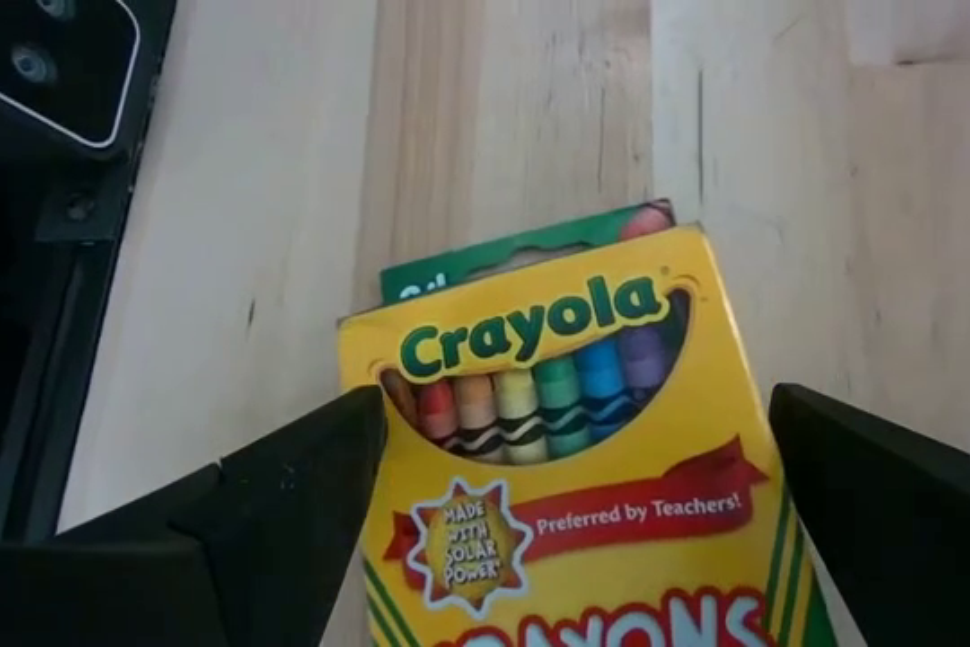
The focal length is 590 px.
Input: vertical gripper-frame offset to the crayon box seen at (566,469), in millimetres?
Output: Down by 2 mm.
Input: I want to know how far the crayon box seen at (566,469) is from the camera. Answer in millimetres.
Output: 98 mm.
Input: Side offset from my fingertips to the crayon box seen at (566,469), in millimetres?
Output: Left by 5 mm.
